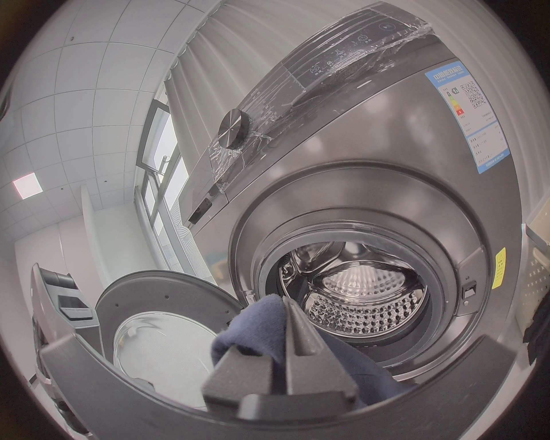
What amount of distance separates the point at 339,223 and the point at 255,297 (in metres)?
0.252

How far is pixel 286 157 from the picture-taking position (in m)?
0.174

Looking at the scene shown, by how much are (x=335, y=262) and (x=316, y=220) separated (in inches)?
15.04

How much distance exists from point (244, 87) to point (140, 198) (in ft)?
12.650

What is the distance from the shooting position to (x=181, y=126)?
1.150 meters

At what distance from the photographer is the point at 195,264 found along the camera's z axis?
2324mm

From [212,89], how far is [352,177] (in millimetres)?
1307

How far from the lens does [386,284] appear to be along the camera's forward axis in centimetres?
41.7

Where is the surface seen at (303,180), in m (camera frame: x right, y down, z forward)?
(0.035, -0.049, 0.178)

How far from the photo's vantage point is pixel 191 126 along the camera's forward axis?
3.474 feet

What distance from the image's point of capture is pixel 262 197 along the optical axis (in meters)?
0.216

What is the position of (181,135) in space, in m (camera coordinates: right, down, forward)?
(-0.920, -0.831, 1.172)

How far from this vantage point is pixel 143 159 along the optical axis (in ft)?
6.836

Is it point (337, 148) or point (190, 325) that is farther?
point (190, 325)

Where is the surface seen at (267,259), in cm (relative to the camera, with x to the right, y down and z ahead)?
(-1.4, 6.6, 24.6)

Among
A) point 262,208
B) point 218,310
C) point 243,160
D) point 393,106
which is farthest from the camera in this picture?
point 218,310

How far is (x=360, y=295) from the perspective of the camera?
45.7 centimetres

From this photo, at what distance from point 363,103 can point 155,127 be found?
287.8 centimetres

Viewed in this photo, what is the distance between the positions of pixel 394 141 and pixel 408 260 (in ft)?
0.424

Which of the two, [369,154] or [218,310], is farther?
[218,310]

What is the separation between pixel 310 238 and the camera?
0.191 metres

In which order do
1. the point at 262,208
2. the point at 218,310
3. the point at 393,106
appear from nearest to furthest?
the point at 393,106 < the point at 262,208 < the point at 218,310

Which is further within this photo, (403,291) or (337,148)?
(403,291)
